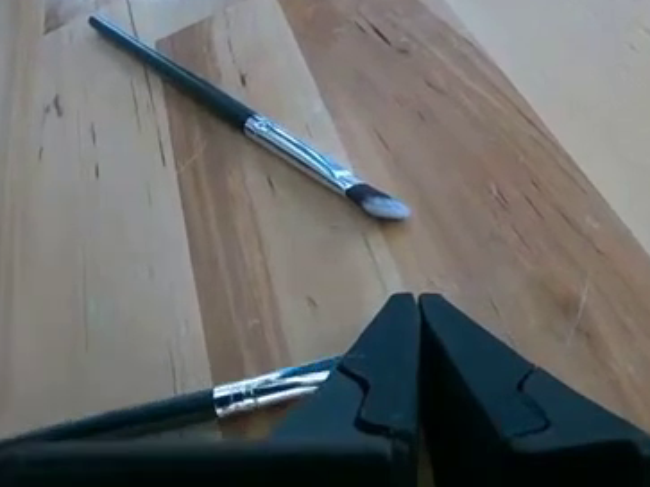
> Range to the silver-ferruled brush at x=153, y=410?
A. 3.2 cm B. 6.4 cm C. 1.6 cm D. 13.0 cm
D.
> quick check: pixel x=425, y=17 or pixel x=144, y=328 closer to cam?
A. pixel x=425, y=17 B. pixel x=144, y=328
B.
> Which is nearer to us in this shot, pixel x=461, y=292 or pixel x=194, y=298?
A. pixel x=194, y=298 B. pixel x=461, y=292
B.
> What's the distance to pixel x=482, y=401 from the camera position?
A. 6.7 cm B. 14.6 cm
A.
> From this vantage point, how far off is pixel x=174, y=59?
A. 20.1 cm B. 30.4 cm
A.
